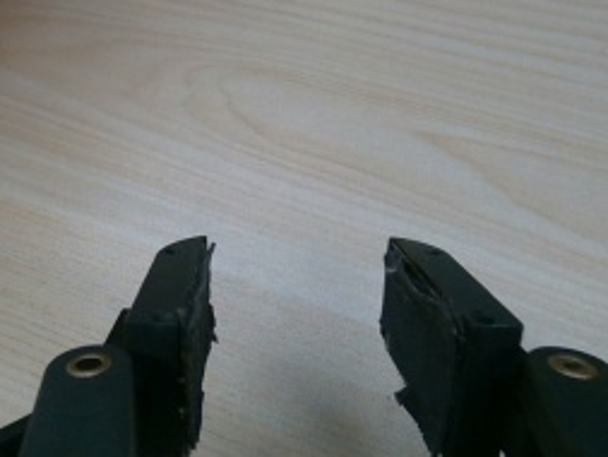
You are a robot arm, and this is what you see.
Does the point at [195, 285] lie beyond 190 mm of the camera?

No.

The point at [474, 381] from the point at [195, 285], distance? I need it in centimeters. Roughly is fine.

4 cm.

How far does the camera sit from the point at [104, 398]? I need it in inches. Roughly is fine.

2 in.

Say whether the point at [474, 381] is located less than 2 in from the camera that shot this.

No.

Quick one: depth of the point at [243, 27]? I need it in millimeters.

199 mm.

